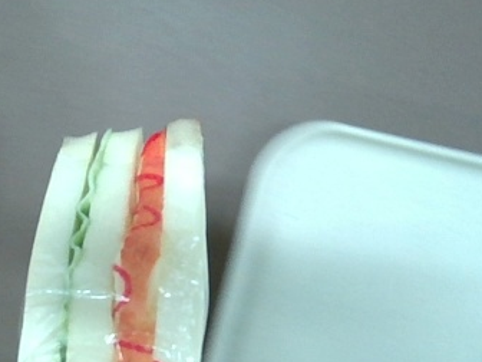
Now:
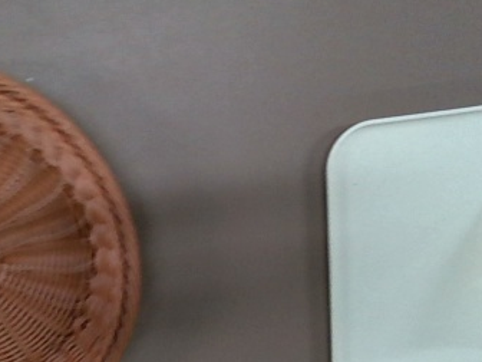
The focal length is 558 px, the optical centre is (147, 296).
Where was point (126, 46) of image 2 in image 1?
out of view
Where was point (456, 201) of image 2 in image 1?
[426, 297]
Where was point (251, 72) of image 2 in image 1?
out of view
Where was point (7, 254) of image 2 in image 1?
out of view
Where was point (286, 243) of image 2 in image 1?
hidden
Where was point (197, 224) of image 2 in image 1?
hidden
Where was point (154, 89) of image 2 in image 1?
out of view
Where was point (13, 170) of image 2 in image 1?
out of view
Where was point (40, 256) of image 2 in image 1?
out of view
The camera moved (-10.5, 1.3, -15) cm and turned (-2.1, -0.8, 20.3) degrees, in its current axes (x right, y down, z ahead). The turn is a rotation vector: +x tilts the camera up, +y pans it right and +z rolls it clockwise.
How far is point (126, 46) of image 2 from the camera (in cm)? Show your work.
Match in image 1: out of view, so can't triangulate
Depth by eye ≈ 40.1 cm
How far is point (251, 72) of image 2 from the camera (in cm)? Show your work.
Match in image 1: out of view, so can't triangulate
Depth by eye ≈ 40.7 cm
